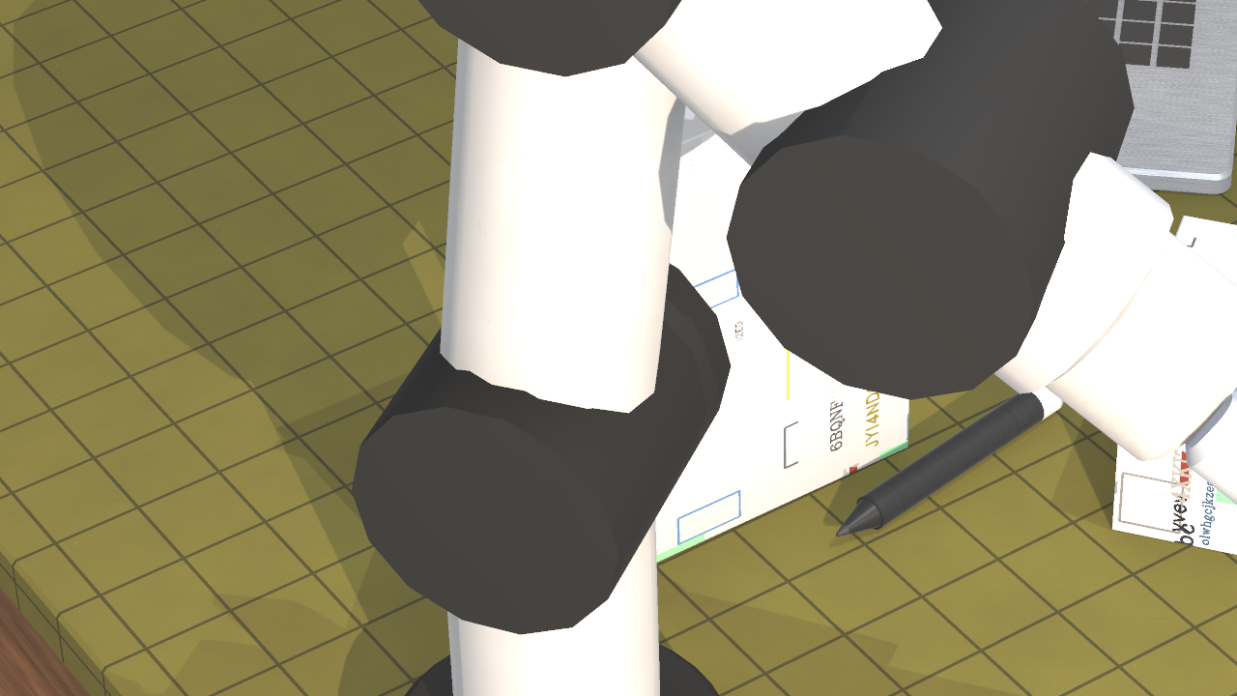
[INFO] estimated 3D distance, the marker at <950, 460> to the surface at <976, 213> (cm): 49
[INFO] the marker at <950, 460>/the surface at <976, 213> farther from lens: marker at <950, 460>
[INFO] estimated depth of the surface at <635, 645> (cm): 158
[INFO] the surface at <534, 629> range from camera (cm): 153
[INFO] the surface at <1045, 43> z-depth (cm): 137
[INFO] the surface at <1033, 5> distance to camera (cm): 138
